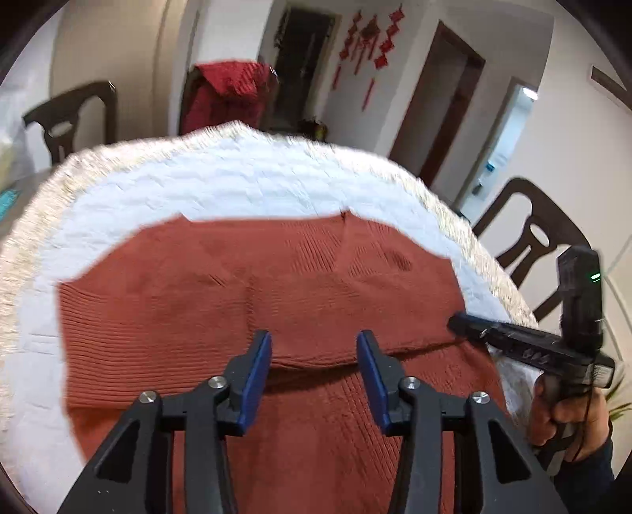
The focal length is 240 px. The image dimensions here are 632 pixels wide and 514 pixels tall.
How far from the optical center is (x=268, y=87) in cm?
71.2

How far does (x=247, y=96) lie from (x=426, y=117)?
8.877 ft

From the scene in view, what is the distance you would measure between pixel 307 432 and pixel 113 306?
0.159 meters

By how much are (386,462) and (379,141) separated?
2.449 m

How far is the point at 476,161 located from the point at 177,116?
284.0cm

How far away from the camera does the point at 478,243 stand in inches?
14.96

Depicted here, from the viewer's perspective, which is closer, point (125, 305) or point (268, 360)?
point (268, 360)

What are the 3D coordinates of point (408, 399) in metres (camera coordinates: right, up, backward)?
(0.032, -0.042, -0.069)

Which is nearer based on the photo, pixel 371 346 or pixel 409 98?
pixel 371 346

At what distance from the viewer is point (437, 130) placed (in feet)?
7.636

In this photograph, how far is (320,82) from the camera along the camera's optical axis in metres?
2.605

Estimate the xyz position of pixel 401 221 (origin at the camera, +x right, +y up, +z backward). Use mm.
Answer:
(129, 74, -331)

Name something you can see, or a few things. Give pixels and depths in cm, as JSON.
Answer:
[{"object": "white quilted table cover", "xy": [237, 186], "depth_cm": 28.8}, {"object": "rust-red knit sweater", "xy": [277, 301], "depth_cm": 18.1}]

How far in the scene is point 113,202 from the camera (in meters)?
0.215

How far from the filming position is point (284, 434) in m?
0.116

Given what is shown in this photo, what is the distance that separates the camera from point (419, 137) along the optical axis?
255.5 centimetres

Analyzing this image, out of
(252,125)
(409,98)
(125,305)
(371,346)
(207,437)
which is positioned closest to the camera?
(207,437)

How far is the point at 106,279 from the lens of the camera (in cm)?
14.4
